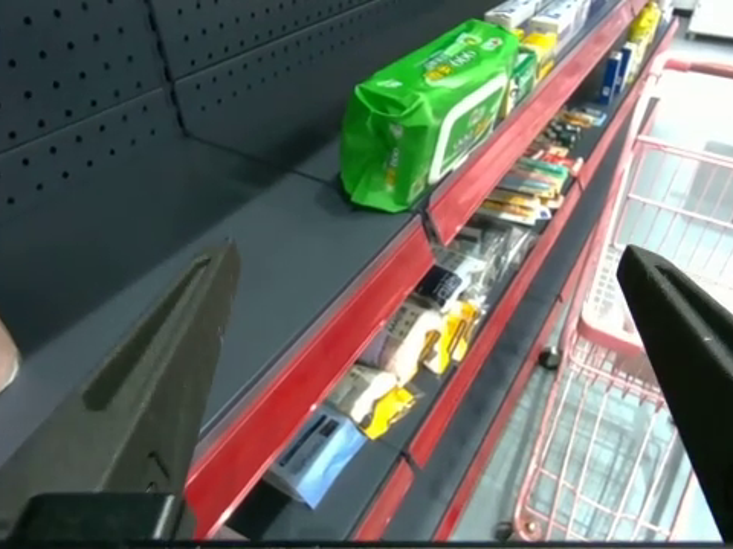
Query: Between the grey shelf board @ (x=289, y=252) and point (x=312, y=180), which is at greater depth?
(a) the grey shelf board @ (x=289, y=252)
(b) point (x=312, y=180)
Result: (b)
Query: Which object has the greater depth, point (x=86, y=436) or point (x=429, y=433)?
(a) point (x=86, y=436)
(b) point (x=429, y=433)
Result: (b)
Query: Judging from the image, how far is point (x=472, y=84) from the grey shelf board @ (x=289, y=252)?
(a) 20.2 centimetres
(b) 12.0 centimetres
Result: (a)
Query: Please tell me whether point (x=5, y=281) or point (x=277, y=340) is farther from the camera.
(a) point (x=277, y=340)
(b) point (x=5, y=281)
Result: (b)
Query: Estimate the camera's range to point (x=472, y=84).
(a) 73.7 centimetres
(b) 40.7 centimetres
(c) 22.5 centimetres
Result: (b)
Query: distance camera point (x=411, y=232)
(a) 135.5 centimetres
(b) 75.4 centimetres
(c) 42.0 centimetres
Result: (c)
